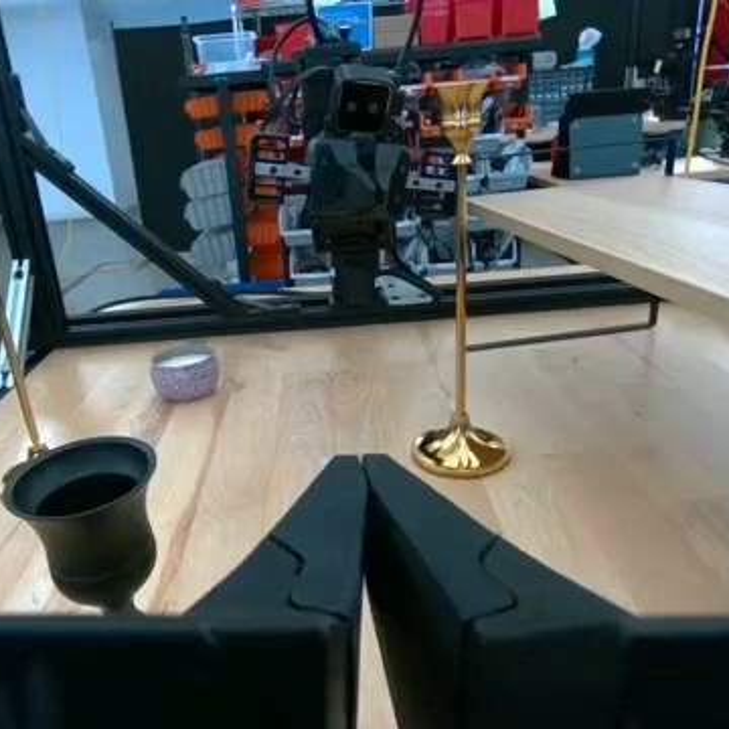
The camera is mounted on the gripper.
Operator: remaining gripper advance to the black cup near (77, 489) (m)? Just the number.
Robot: 0.031
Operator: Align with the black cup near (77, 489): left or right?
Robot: left
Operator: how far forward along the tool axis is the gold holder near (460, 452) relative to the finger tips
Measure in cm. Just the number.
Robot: 30.1
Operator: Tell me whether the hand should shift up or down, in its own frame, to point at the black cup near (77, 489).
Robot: down
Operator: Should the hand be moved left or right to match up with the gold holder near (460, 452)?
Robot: right
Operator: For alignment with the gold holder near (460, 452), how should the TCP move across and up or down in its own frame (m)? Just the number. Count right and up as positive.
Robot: 0.102, -0.155
